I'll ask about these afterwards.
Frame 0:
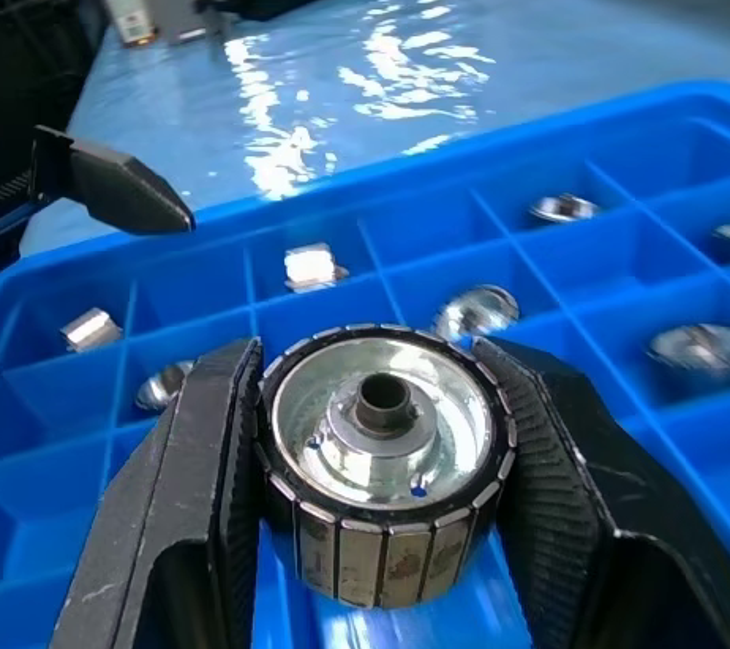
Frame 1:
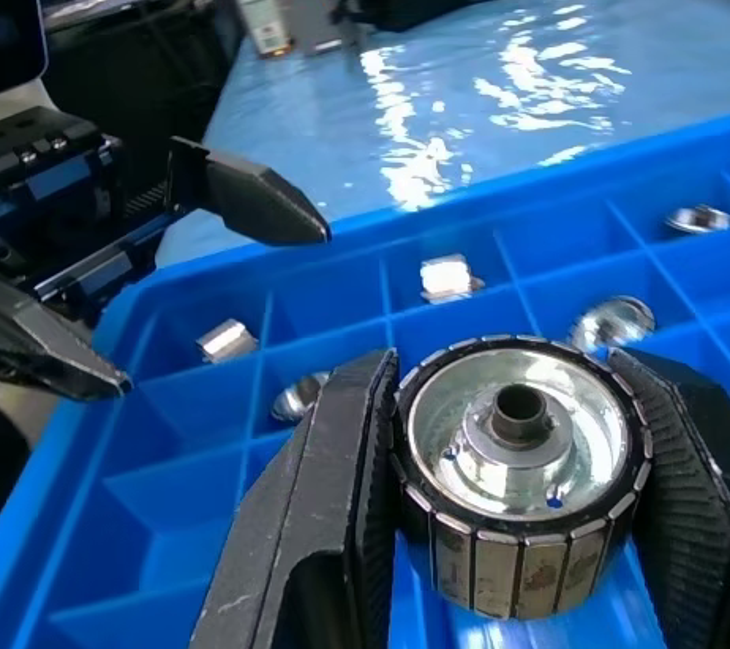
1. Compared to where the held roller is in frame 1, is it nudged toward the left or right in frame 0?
left
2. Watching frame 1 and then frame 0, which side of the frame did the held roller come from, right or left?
right
